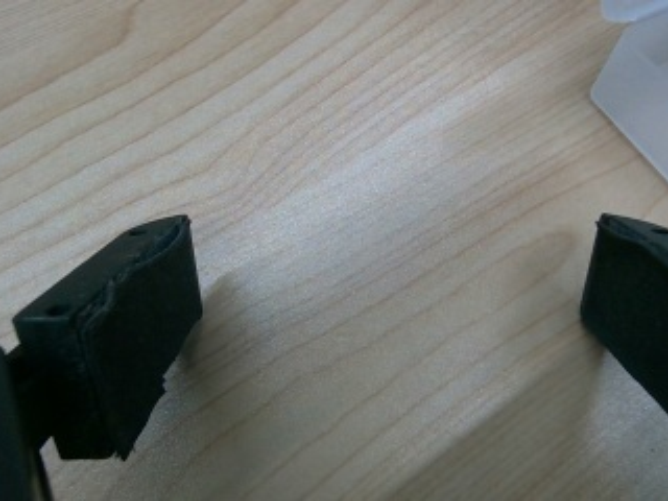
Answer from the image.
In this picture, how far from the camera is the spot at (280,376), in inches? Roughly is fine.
Approx. 4 in.
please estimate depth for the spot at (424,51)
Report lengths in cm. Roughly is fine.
Approx. 13 cm.
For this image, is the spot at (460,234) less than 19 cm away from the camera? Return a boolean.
True
